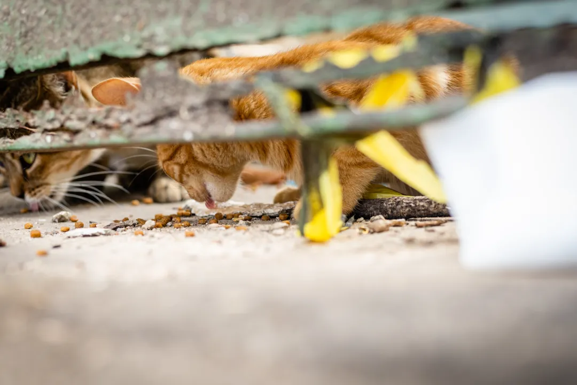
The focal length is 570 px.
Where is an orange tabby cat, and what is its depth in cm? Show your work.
Pixel: (283, 154)
Edge pixels: (160, 158), (462, 71)
Span in the image = sqrt((462 - 160)^2 + (158 - 71)^2) = 314 px
True span ≈ 34.3 cm
Depth = focal length * true span / span in the image = 570 * 34.3 / 314 = 62.3 cm
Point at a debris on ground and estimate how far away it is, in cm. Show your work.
Pixel: (90, 232)
Edge pixels: (67, 234), (117, 232)
Span in the image = sqrt((117 - 67)^2 + (234 - 232)^2) = 50 px
True span ≈ 5.1 cm
Depth = focal length * true span / span in the image = 570 * 5.1 / 50 = 58.1 cm
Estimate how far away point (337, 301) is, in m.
0.371
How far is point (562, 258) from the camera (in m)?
0.387
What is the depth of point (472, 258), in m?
0.399
